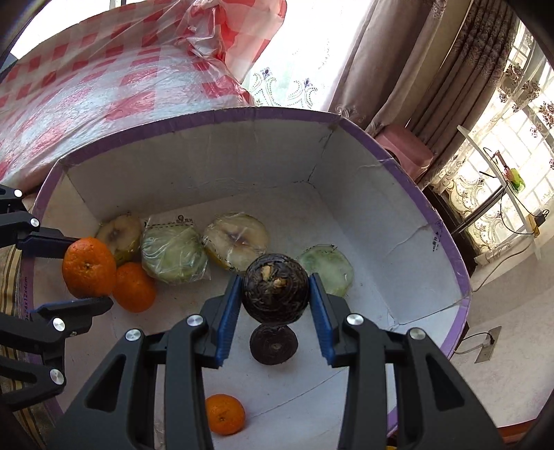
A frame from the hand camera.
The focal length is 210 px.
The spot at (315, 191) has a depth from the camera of 296 millimeters.
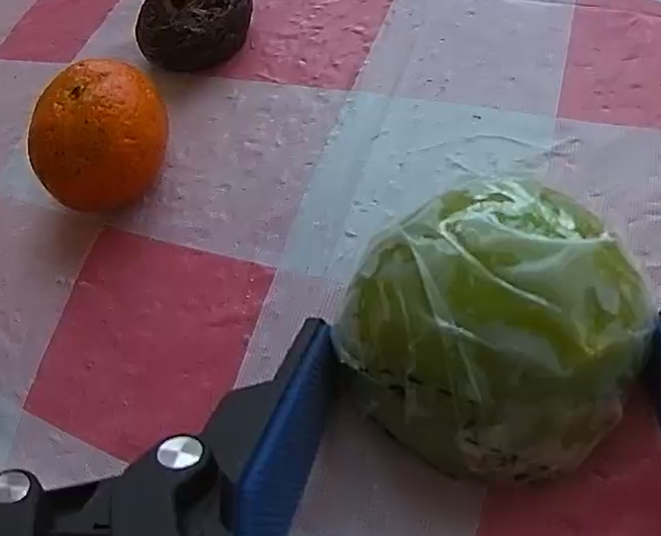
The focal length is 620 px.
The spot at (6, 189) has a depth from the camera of 186 millimeters.
